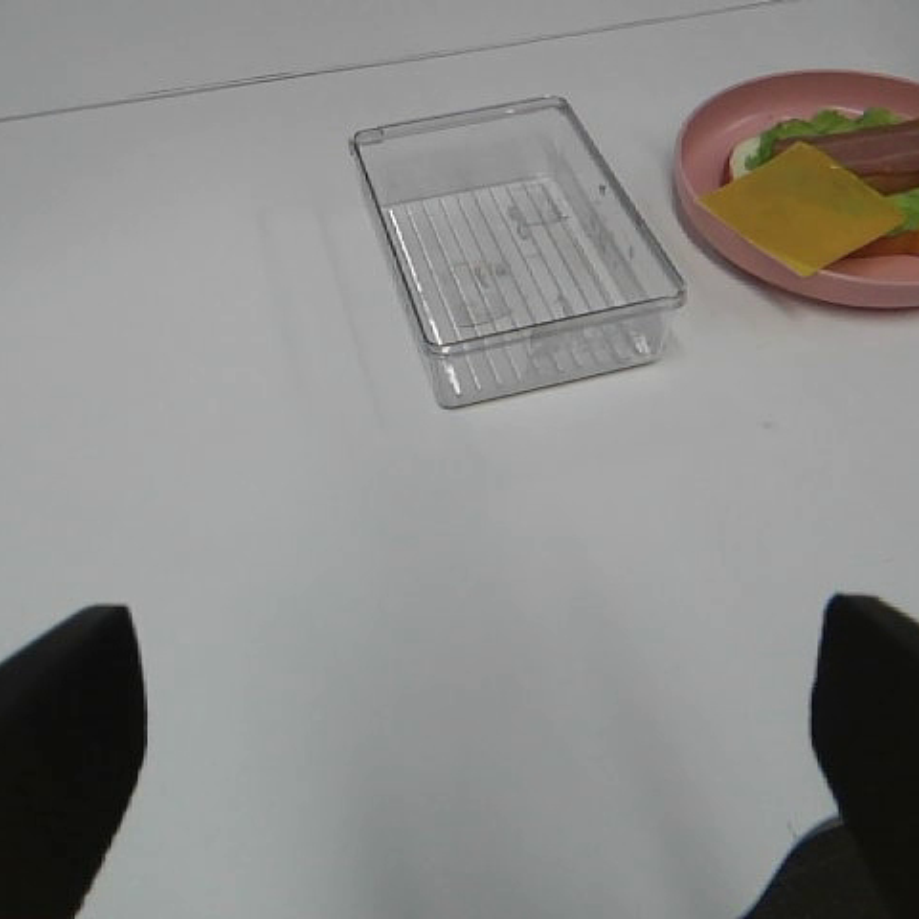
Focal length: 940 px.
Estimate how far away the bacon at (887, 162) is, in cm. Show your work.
Real size ≈ 4.0 cm
Opposite edges: (882, 128), (892, 192)
Size in the image = √((892 - 882)² + (192 - 128)²) = 65 px
Depth = focal length · real size / size in the image = 940 · 4.0 / 65 = 57.8 cm
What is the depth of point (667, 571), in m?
0.412
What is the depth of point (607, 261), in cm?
54.9
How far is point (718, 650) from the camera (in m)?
0.388
